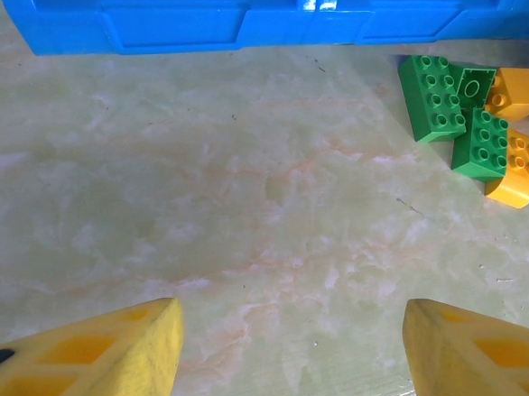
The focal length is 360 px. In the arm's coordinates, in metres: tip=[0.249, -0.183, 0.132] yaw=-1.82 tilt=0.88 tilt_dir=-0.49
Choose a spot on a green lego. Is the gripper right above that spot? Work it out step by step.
Green lego: pixel (428, 84)
Where the gripper would land: (234, 299)
Offset right in the image ~ 0.127 m
Offset up in the image ~ 0.151 m
Image right, in the arm's axes = (cos(yaw), sin(yaw)) = (cos(-1.82), sin(-1.82)) = (-0.247, -0.969)
Image up, in the arm's axes = (-sin(yaw), cos(yaw)) = (0.969, -0.247)
Move = offset right * image right + offset up * image up = 0.127 * (-0.247, -0.969) + 0.151 * (0.969, -0.247) = (0.115, -0.160) m
Goal = tip + move = (0.249, -0.183) + (0.115, -0.160) = (0.364, -0.343) m
Length of the move = sqrt(0.115**2 + (-0.160)**2) = 0.197 m
Lined up (within 0.02 m)? 0.197 >= 0.02, so no
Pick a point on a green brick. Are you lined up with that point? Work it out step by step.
Green brick: pixel (480, 151)
Where the gripper would land: (234, 299)
Offset right in the image ~ 0.169 m
Offset up in the image ~ 0.106 m
Image right, in the arm's axes = (cos(yaw), sin(yaw)) = (cos(-1.82), sin(-1.82)) = (-0.247, -0.969)
Image up, in the arm's axes = (-sin(yaw), cos(yaw)) = (0.969, -0.247)
Move = offset right * image right + offset up * image up = 0.169 * (-0.247, -0.969) + 0.106 * (0.969, -0.247) = (0.061, -0.190) m
Goal = tip + move = (0.249, -0.183) + (0.061, -0.190) = (0.310, -0.373) m
Length of the move = sqrt(0.061**2 + (-0.190)**2) = 0.200 m
Lined up (within 0.02 m)? 0.200 >= 0.02, so no
